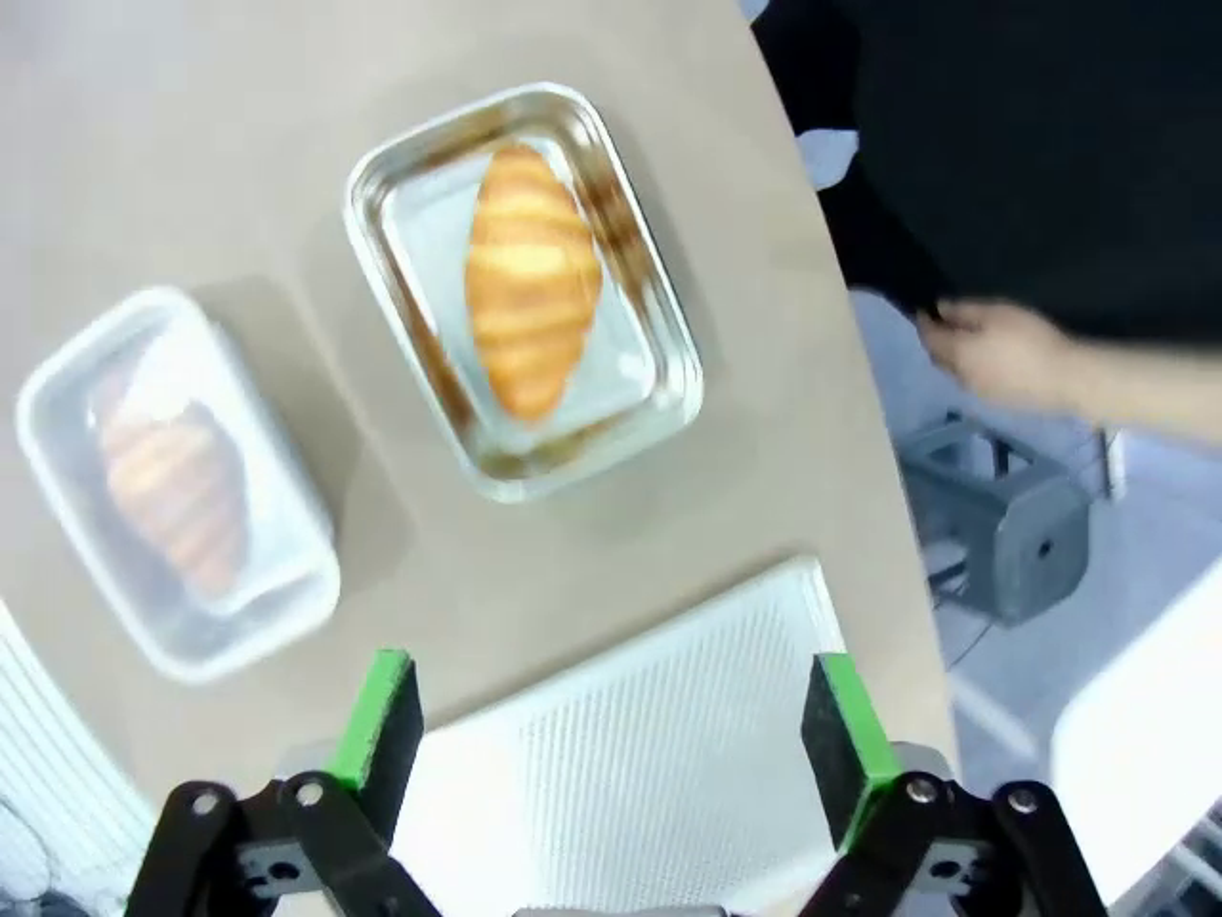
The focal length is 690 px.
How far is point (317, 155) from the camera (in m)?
0.32
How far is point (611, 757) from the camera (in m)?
0.45
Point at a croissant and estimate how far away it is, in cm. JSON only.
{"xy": [529, 277], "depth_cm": 31.3}
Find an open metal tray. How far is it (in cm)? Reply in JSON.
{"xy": [650, 383], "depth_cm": 38.5}
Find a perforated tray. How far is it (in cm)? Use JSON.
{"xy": [631, 767], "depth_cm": 45.3}
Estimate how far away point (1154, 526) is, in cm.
171.3
